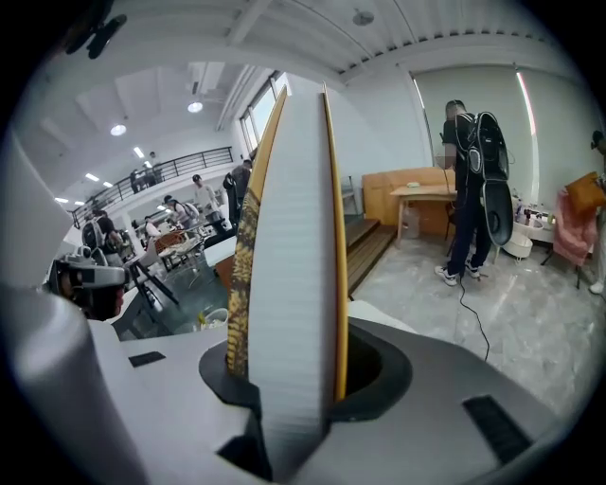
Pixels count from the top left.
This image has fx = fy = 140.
Does the surface at (373,161) or the surface at (227,286) sit farther from the camera? Answer in JSON.
Answer:
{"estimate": "surface at (373,161)"}
Which is closer to the camera if you compare the surface at (393,190) and the surface at (202,293)? Answer in JSON.
Answer:
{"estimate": "surface at (202,293)"}
The surface at (350,171) from the surface at (227,286), distance? Answer in metres. Answer in JSON.
Answer:
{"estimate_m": 3.02}
Please tell me the depth of the surface at (374,170) as seen from the camera. Answer in metres. Answer in JSON.
Answer:
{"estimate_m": 2.41}
Work out how far the surface at (372,192) is from the camera's viewpoint. Answer in metres. Answer in JSON.
Answer:
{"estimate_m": 2.55}
what is distance of the surface at (350,171) to the camera
Answer in metres. Answer in JSON.
Answer:
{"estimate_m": 2.76}
